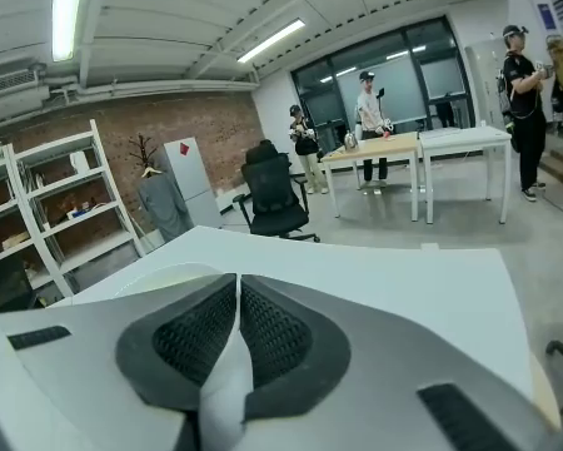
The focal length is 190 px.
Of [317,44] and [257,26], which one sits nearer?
[257,26]

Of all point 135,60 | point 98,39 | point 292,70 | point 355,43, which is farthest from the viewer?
point 292,70

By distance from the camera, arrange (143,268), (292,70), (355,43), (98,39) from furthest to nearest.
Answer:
(292,70) → (355,43) → (98,39) → (143,268)

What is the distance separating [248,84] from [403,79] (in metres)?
3.27

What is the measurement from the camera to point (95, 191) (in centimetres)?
176.2

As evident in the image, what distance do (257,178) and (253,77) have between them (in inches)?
138.76

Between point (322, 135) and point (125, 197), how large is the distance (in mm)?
4280

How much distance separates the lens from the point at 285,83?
3.65 metres

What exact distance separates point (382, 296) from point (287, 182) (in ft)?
6.00

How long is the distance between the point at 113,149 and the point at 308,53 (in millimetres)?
4132

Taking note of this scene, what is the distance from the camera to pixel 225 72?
3089mm

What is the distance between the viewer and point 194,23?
133.4 centimetres

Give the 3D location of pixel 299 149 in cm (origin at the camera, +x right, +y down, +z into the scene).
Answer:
(34.4, -127.8, 309.6)

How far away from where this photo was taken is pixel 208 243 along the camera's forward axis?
294 mm

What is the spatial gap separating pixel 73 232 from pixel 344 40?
5625mm

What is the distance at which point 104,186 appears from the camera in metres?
1.84

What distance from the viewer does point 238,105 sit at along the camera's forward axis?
375.4cm

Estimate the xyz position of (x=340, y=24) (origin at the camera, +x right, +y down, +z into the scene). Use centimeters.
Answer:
(136.8, -361.1, 235.0)

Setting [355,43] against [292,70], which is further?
[292,70]

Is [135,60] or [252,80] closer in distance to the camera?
[135,60]

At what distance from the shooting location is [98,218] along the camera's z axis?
1861mm

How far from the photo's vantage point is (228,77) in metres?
3.35

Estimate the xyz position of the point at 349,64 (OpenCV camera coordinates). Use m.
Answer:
(1.610, -3.212, 3.065)
